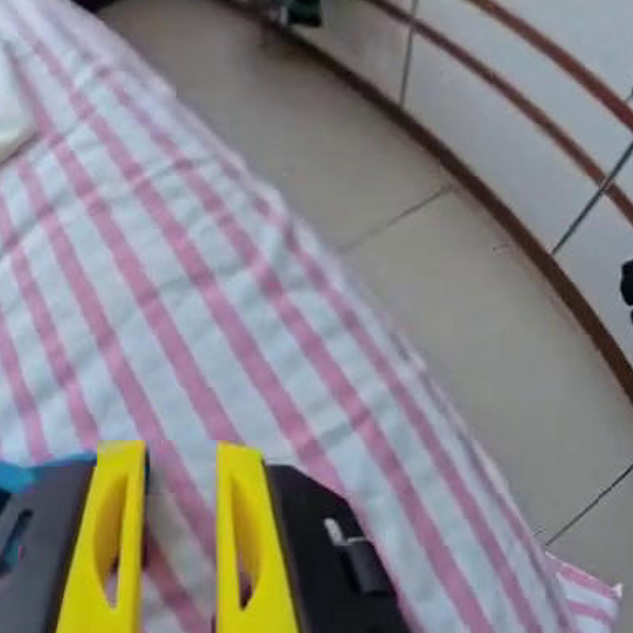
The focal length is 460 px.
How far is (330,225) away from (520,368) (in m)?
0.463

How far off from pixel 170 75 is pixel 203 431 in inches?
49.65

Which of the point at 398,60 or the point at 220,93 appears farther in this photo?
the point at 220,93

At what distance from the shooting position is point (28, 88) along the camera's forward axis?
1.139ft

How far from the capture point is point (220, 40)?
1250mm

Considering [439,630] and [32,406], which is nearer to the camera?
[439,630]

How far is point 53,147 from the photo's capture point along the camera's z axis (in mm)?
312

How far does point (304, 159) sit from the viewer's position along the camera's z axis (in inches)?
41.53

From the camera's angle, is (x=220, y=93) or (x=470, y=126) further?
(x=220, y=93)

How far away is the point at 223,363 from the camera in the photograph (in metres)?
0.240

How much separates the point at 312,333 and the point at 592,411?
31.61 inches

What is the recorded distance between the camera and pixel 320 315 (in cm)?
26.5

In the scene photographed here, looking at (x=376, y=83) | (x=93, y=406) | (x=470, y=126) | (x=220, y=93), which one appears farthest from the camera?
(x=220, y=93)

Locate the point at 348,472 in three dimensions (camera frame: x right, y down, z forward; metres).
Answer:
(0.018, 0.075, 0.222)

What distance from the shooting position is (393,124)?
3.554 ft

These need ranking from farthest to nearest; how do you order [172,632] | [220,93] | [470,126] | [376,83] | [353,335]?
[220,93], [376,83], [470,126], [353,335], [172,632]

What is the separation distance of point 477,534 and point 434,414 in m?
0.069

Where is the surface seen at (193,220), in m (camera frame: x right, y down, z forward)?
(-0.072, -0.061, 0.280)

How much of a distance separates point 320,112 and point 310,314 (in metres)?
0.975

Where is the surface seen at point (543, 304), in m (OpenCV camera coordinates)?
(0.455, -0.045, 0.913)

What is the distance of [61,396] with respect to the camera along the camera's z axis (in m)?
0.232

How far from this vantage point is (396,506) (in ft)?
0.719

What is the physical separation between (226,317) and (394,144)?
931mm
